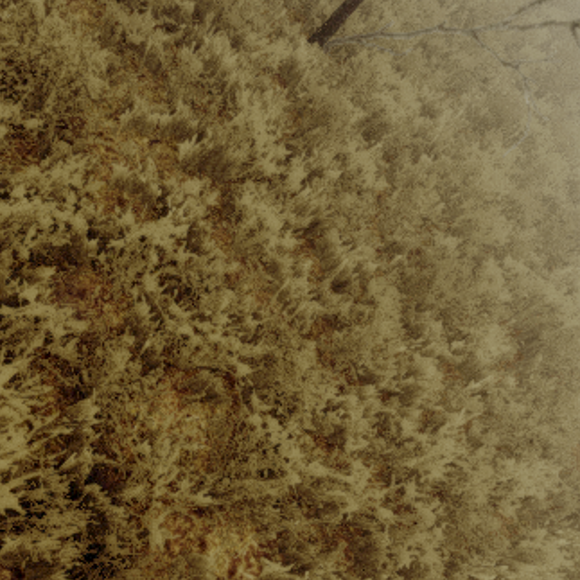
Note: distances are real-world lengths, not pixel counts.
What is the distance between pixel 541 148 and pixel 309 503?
5.55 metres

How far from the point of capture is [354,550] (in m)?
3.91

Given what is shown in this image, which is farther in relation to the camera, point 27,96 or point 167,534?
point 27,96

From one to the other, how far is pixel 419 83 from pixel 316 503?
472 cm

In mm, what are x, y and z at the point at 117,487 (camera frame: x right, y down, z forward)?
(-965, 1105, 3057)

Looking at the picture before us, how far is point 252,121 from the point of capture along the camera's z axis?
4382 millimetres

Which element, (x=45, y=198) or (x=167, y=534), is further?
(x=45, y=198)

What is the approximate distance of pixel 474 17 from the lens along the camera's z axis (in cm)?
853

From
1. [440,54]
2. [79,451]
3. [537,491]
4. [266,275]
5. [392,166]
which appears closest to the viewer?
[79,451]

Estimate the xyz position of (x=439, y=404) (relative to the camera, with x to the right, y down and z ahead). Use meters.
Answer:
(1.28, 1.02, 5.06)

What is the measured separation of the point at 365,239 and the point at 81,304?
2.84m

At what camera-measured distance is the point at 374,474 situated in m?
4.36

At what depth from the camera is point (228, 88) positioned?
190 inches

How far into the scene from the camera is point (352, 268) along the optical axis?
16.6 ft

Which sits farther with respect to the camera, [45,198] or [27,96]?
[27,96]

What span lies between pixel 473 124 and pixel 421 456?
5036 mm

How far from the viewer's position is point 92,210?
3.46m

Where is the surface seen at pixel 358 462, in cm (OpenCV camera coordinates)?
(42, 109, 357)

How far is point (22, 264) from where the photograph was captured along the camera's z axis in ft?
10.8

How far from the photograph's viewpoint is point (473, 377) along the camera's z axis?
216 inches

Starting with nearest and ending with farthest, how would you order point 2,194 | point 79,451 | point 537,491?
point 79,451 → point 2,194 → point 537,491

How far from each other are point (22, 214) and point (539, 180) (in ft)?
21.2

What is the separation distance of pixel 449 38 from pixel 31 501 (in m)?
7.65
